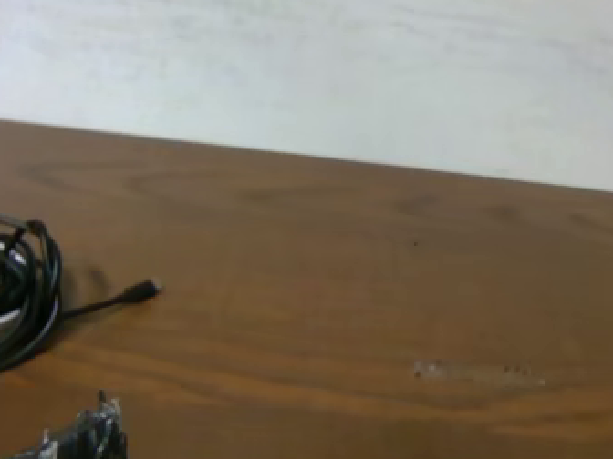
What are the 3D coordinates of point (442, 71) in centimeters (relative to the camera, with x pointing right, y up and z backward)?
(12.9, 14.9, -55.0)

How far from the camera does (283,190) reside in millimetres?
544

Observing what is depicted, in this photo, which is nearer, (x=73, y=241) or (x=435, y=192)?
(x=73, y=241)

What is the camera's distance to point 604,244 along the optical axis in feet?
1.582

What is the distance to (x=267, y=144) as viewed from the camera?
0.613 metres

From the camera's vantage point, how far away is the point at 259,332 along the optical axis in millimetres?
374

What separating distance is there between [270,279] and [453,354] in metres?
0.139

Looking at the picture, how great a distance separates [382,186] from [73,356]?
1.016 ft

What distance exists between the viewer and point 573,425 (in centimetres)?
30.6

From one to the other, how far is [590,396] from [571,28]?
0.347 metres

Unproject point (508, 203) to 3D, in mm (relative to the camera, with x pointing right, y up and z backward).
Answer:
(193, 26, -544)

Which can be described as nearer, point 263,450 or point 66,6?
point 263,450

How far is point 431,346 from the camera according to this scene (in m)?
0.363

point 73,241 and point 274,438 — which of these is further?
point 73,241

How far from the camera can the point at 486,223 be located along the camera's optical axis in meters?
0.509

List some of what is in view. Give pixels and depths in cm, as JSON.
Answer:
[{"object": "pale wall", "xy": [415, 31], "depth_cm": 53.7}]

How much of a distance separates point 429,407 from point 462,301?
4.25 inches

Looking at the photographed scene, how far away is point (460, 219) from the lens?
0.514m
